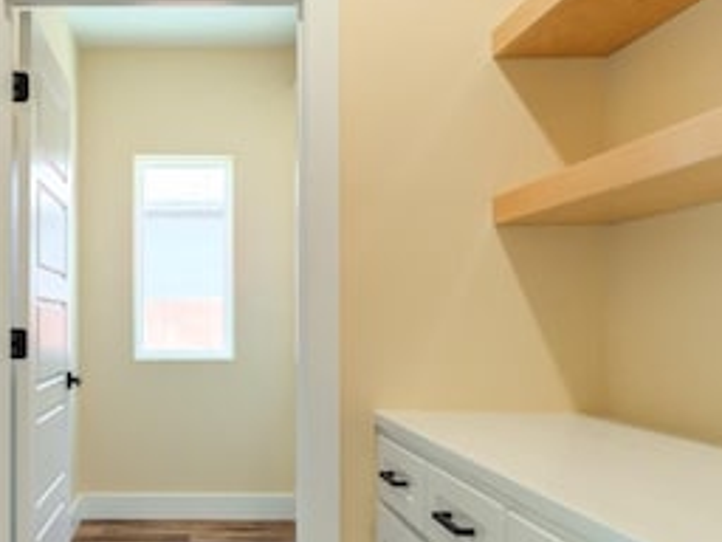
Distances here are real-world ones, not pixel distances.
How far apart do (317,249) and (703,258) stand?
88 centimetres

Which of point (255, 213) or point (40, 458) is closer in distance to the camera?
point (40, 458)

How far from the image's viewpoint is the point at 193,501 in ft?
14.5

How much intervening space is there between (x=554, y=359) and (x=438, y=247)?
44 centimetres

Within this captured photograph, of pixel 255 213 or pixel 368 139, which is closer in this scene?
pixel 368 139

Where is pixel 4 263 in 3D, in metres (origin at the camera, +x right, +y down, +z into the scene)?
(-0.95, -0.02, 2.05)

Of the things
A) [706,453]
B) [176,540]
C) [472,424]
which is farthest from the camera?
[176,540]

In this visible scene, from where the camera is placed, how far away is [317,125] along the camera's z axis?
7.30 feet

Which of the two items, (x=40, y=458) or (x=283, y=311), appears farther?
(x=283, y=311)

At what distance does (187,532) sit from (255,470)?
0.55 meters

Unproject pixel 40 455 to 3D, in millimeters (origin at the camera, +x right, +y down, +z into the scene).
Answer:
(-985, 569, 2370)

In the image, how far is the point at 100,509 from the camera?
14.2 ft

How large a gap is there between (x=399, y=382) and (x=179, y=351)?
2598 mm

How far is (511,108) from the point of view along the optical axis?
235 centimetres

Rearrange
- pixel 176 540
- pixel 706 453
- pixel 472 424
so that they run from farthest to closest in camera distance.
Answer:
pixel 176 540 > pixel 472 424 > pixel 706 453

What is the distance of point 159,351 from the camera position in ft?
14.9

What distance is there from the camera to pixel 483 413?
2.26 metres

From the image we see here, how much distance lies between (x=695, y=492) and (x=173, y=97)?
12.6ft

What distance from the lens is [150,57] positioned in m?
4.52

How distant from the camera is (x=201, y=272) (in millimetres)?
4651

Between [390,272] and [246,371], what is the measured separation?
98.8 inches

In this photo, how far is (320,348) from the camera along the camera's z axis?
86.2 inches

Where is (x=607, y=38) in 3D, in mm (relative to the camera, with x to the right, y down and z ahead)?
(591, -578, 2252)
